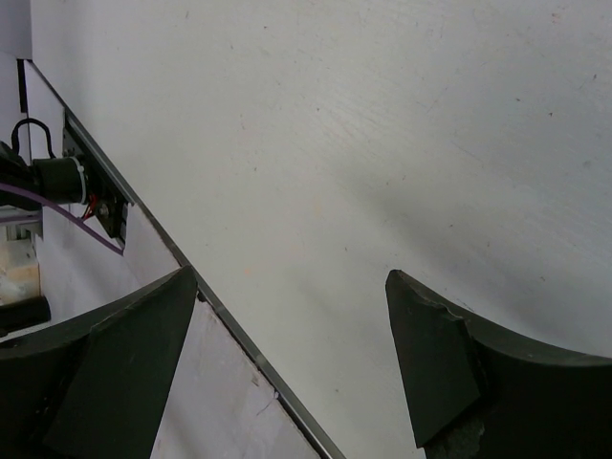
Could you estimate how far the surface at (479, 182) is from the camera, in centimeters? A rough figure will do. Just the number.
17
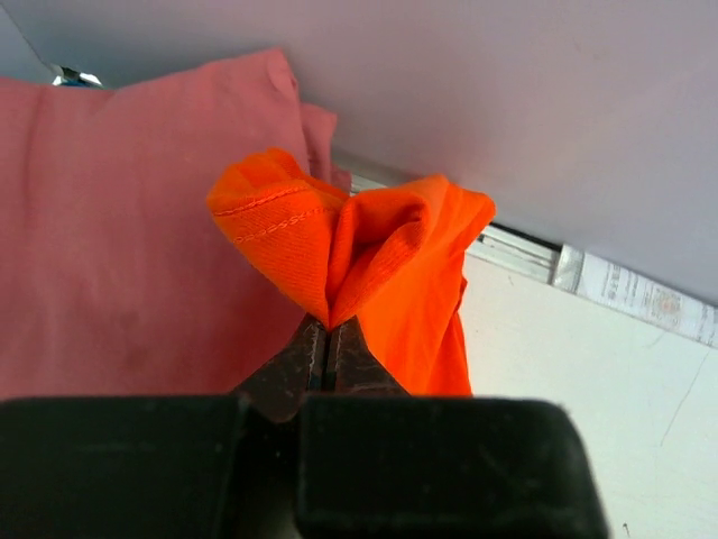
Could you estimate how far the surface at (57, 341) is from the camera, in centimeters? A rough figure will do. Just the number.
23
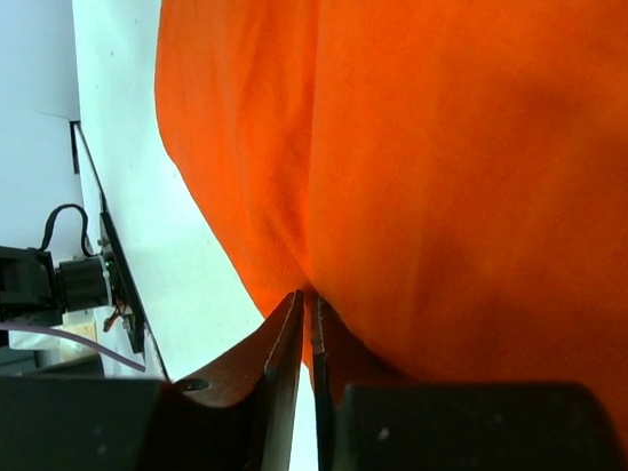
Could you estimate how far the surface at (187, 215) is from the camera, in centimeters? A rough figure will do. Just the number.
29
